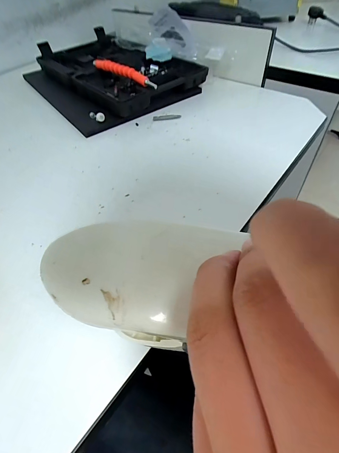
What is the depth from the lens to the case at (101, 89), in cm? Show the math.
Opposite edges: (24, 78), (207, 69)
True size across the view ~ 38.6 cm
Size in the image = sqrt((207 - 24)**2 + (78 - 69)**2) = 183 px
Focal length ~ 260 px
Distance = focal length * true size / size in the image = 260 * 38.6 / 183 = 54.8 cm
